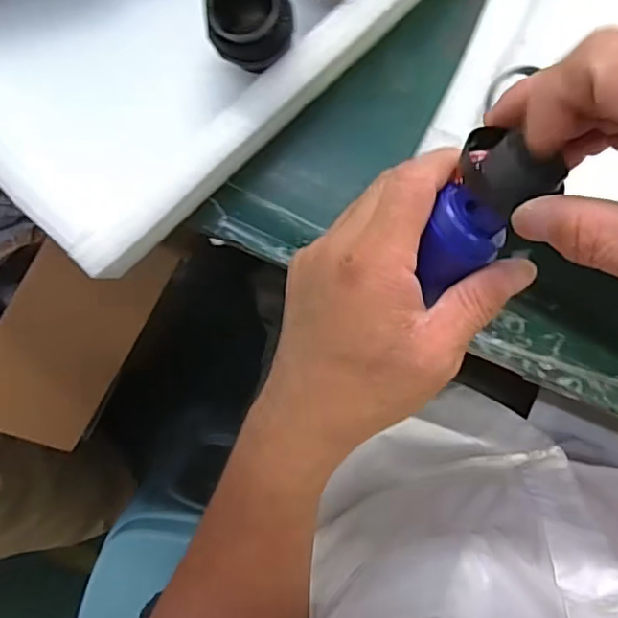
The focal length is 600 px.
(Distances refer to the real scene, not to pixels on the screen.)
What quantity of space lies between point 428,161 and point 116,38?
24.8cm

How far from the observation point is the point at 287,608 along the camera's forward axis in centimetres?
29.3

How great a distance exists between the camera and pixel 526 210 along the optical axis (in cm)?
21.8

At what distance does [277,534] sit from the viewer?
0.912 feet

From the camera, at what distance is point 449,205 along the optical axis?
0.799 ft

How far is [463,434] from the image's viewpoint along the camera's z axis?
45.0 cm

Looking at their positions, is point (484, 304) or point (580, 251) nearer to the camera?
point (580, 251)

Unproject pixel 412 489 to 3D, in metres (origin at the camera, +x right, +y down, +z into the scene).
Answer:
(0.078, 0.132, 0.439)

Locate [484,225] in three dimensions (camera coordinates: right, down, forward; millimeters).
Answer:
(73, -35, 243)

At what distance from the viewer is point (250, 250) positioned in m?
0.404

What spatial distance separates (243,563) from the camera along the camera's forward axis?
0.285 m

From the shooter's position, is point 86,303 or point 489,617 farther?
point 86,303

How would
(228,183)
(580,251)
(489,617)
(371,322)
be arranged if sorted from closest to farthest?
1. (580,251)
2. (371,322)
3. (489,617)
4. (228,183)

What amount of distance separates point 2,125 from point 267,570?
0.294 m

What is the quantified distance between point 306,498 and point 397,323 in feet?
0.307

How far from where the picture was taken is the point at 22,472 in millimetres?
787

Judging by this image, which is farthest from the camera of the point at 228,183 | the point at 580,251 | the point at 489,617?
the point at 228,183

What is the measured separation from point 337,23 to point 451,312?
196 millimetres

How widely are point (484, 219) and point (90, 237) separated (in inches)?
9.07

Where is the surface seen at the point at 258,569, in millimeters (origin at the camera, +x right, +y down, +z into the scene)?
(-22, 121, 285)

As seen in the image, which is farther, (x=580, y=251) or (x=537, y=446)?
(x=537, y=446)

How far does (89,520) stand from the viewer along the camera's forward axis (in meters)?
1.055

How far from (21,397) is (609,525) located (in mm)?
554
